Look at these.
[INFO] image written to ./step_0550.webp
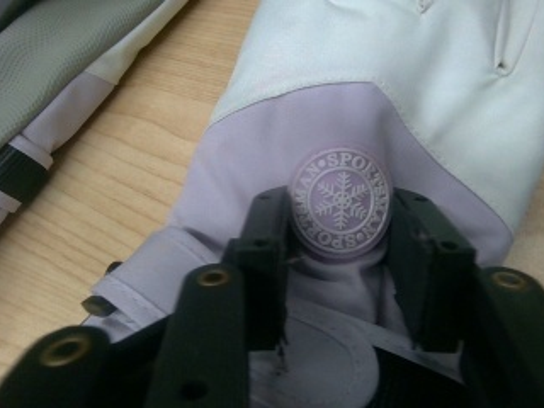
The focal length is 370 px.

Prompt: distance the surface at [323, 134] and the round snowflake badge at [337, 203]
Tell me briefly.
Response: Around 18 mm, point to point.

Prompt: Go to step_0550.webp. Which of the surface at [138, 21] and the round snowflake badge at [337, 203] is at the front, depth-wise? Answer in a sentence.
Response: The closer one is the round snowflake badge at [337, 203].

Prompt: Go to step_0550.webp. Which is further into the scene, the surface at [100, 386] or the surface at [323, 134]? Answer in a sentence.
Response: The surface at [323, 134] is the farther one.

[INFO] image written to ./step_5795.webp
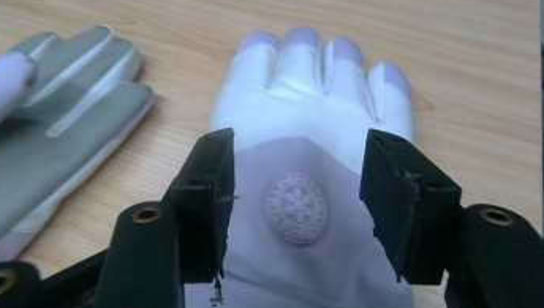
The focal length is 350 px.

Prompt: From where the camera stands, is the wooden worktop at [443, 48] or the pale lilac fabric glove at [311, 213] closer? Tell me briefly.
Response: Should be the pale lilac fabric glove.

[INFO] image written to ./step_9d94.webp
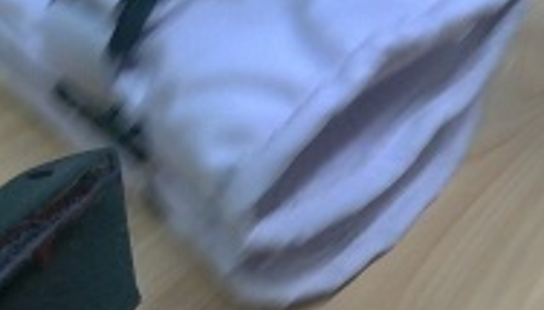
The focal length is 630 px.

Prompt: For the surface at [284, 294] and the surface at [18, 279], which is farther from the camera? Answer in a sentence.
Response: The surface at [284, 294] is farther.

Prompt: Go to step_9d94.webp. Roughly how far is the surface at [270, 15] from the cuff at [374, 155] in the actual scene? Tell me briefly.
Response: About 42 mm, straight-line.

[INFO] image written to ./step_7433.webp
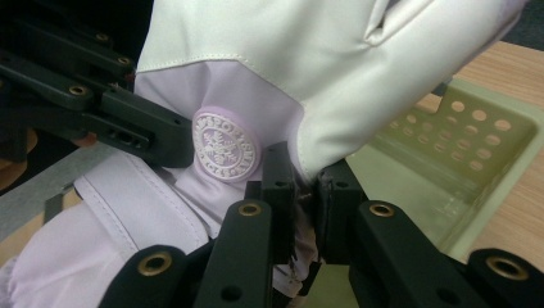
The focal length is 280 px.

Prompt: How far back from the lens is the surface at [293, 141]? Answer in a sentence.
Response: The camera is 94 mm from the surface at [293, 141].

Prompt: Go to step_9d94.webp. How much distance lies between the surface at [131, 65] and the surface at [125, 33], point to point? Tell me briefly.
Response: About 8 mm apart.

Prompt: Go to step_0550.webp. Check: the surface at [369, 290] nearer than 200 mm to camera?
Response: yes

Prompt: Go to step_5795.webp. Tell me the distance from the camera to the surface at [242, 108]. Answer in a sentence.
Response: It's about 174 mm away.

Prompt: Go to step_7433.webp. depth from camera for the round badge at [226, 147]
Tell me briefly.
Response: Looks like 98 mm.

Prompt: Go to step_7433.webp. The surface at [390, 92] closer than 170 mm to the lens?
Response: yes

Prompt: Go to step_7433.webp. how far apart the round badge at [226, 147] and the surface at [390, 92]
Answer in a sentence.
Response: My estimate is 55 mm.

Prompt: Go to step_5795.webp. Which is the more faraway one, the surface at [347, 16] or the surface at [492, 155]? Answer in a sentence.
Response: The surface at [347, 16] is more distant.

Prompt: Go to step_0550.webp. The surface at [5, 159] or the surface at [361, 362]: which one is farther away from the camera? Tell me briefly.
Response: The surface at [5, 159], I'd say.

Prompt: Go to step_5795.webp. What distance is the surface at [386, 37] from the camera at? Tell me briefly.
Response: Roughly 260 mm.

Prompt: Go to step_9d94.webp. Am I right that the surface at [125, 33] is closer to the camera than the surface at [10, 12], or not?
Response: yes

